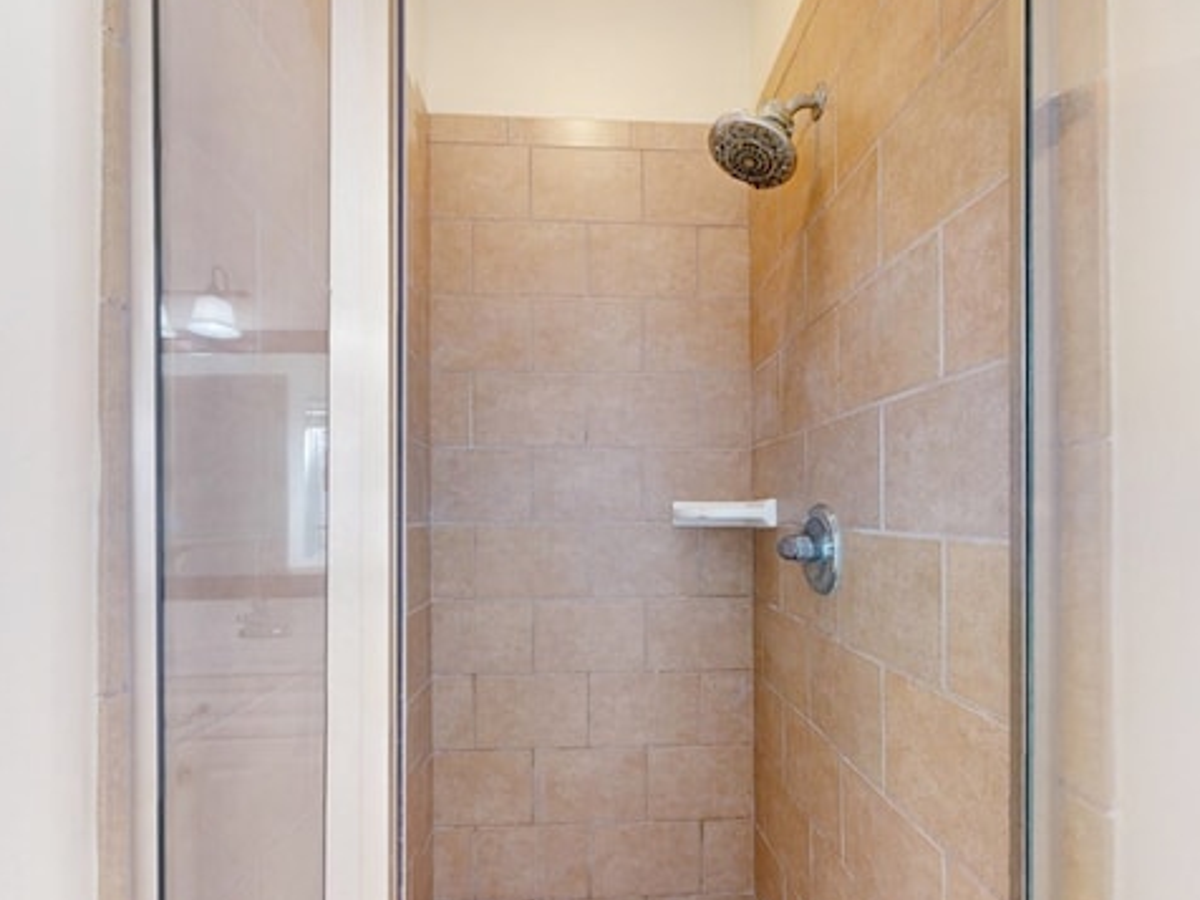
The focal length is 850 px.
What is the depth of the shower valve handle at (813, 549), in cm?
149.8
